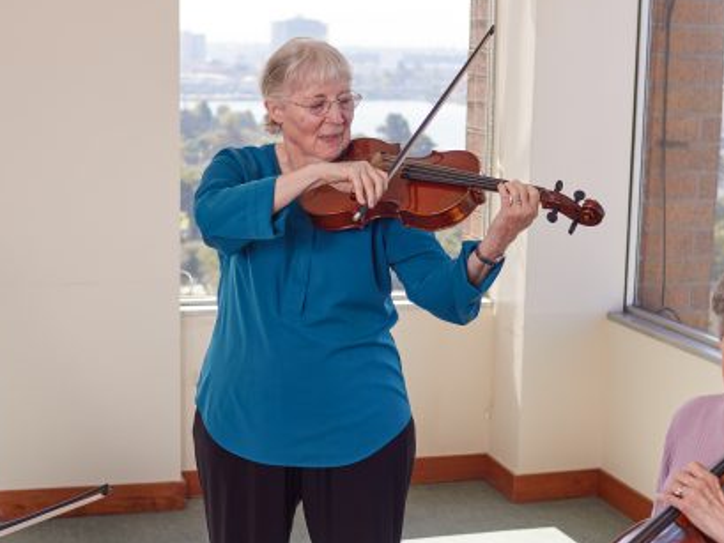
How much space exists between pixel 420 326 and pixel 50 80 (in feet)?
4.73

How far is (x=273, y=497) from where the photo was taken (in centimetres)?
280

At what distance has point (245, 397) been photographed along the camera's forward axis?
2746 mm

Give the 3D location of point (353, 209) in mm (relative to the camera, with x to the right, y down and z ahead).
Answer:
(-16, -110, 2672)

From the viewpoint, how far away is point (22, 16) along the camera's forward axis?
4386 millimetres

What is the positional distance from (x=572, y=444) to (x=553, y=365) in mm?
280

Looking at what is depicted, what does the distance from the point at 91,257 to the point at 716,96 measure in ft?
6.30

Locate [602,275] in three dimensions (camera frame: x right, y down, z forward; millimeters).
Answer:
(773, 12, 4811)

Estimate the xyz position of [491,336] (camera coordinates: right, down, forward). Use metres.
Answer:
(0.43, 0.22, 5.03)

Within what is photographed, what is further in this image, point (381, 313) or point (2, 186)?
point (2, 186)

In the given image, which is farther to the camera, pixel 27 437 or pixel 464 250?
pixel 27 437

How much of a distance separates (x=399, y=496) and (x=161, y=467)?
202cm

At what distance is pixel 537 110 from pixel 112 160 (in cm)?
130

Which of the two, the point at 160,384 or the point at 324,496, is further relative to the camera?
the point at 160,384

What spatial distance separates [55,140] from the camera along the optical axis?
4.45m

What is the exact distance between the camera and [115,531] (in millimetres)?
4506

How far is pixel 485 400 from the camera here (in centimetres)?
507

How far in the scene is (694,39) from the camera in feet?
14.7

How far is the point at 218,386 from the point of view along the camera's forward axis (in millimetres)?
2793

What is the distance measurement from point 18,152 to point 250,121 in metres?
0.79

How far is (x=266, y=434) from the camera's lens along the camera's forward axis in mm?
2737
